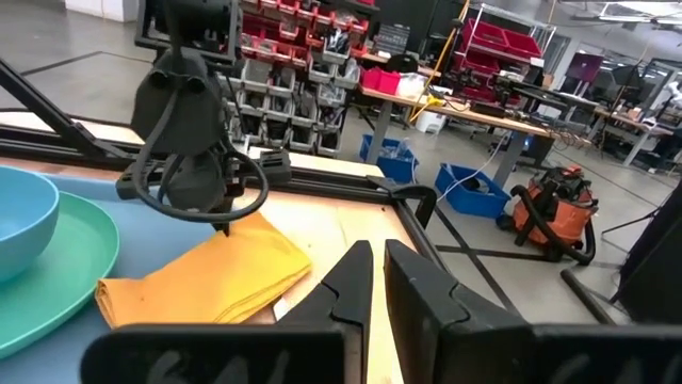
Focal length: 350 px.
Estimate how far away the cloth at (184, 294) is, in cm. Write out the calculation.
Actual span ~ 20.8 cm
Endpoints: (112, 326), (295, 246)
Span in the image = sqrt((295 - 112)**2 + (326 - 246)**2) = 200 px
Distance = focal length * actual span / span in the image = 350 * 20.8 / 200 = 36.4 cm
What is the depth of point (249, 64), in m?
2.13
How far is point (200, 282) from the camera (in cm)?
36.5
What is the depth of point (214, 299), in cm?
34.8
